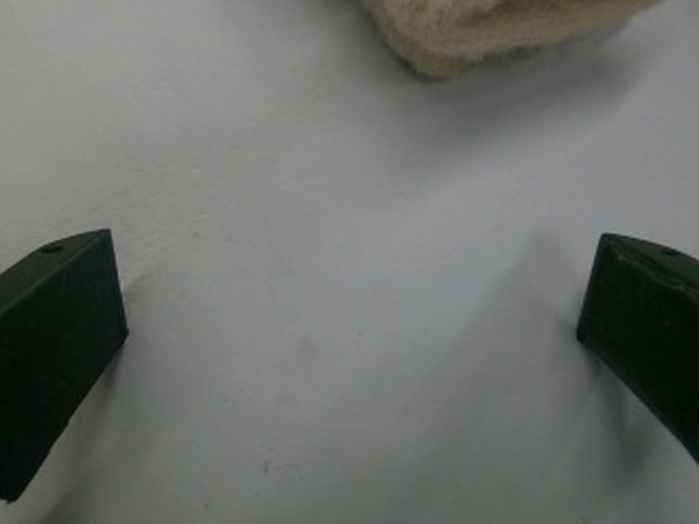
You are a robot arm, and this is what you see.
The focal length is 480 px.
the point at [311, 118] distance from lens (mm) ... 119
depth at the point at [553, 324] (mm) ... 101
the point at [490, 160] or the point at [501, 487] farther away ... point at [490, 160]
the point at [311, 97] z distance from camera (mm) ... 121
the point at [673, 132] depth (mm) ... 127
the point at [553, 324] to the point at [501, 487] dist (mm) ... 35
